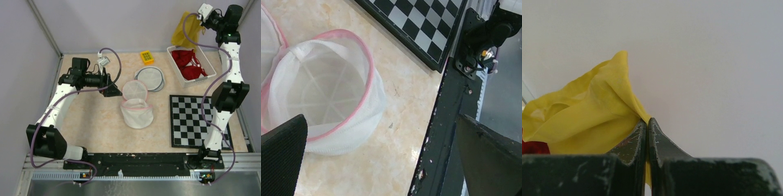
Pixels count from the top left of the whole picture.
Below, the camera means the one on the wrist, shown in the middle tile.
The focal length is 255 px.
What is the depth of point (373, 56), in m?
0.463
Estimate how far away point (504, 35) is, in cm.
52.1
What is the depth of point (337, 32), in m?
0.366
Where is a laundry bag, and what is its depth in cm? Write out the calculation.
Location: (322, 94)
Opposite edges: (276, 65), (379, 120)
Apparent span = √((379 - 276)² + (120 - 65)²) = 117 px
Real span ≈ 16.6 cm
Depth = focal length · real span / apparent span = 255 · 16.6 / 117 = 36.2 cm
